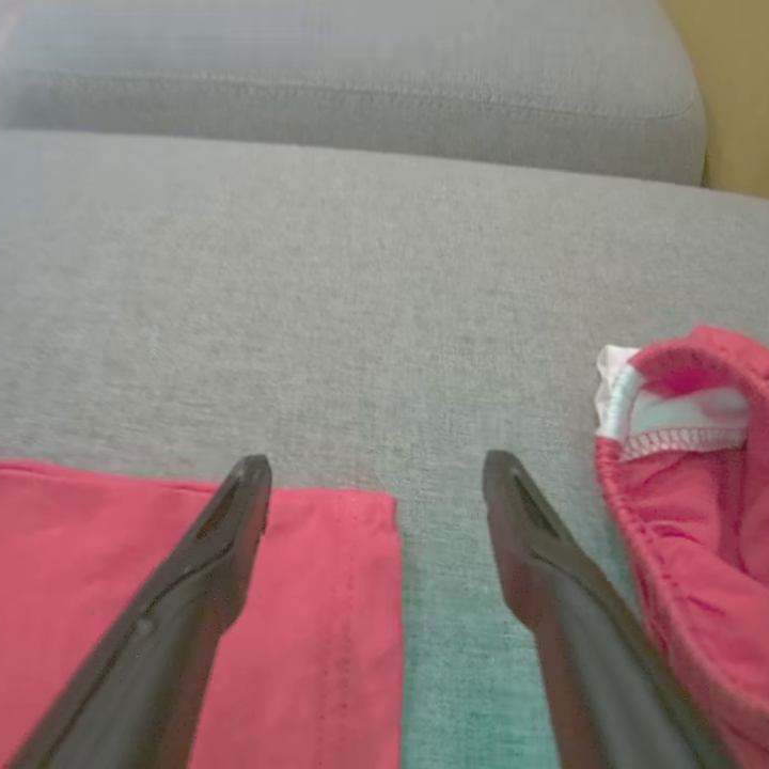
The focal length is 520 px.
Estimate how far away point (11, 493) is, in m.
0.131
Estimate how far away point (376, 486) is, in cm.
14.6
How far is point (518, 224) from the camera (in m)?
0.223
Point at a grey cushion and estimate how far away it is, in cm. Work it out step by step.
Pixel: (545, 83)
Edges: (14, 37), (698, 94)
Apparent size = √((698 − 14)² + (94 − 37)²) = 686 px
Actual size ≈ 50.2 cm
Distance = focal length × actual size ÷ apparent size = 520 × 50.2 ÷ 686 = 38.1 cm
